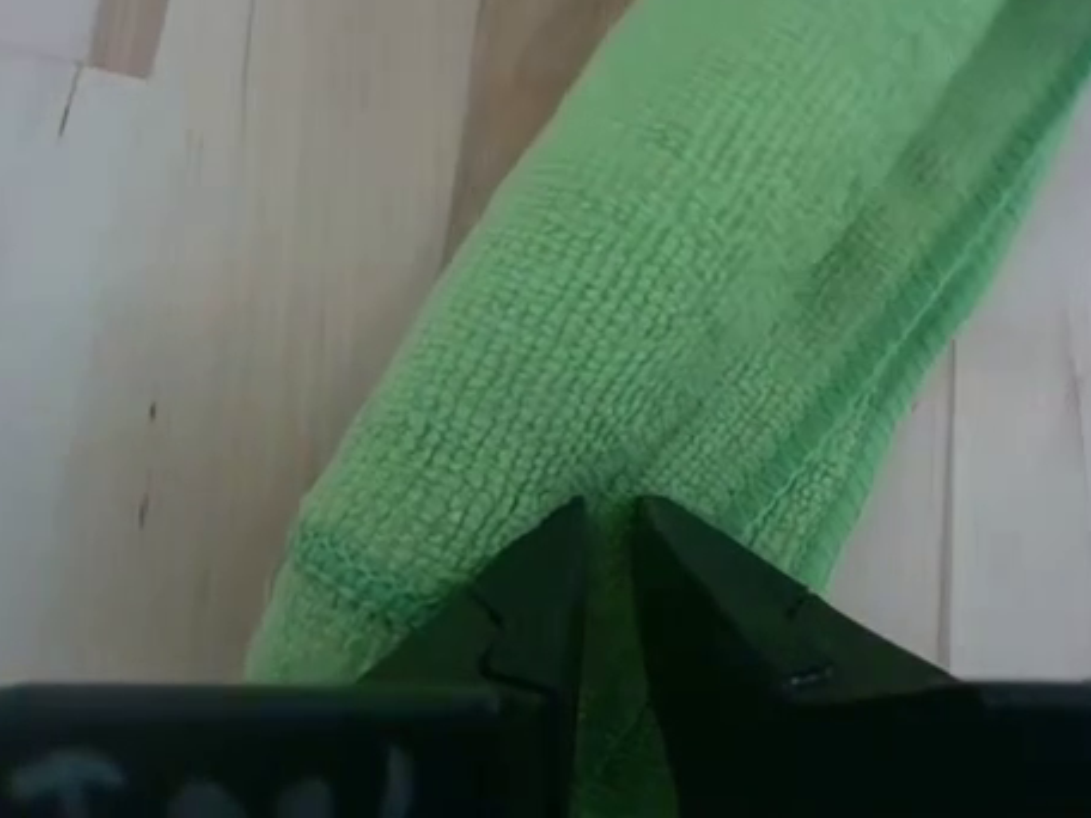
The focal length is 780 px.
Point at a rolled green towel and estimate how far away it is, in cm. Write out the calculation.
Pixel: (718, 338)
Edges: (491, 205), (895, 420)
Apparent size = sqrt((895 - 491)^2 + (420 - 205)^2) = 458 px
Physical size: about 6.5 cm
Distance from the camera = focal length * physical size / apparent size = 780 * 6.5 / 458 = 11.1 cm
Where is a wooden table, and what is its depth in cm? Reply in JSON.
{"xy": [51, 316], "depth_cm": 9.2}
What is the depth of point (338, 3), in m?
0.105
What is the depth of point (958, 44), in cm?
11.4
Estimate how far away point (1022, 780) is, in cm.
3.5
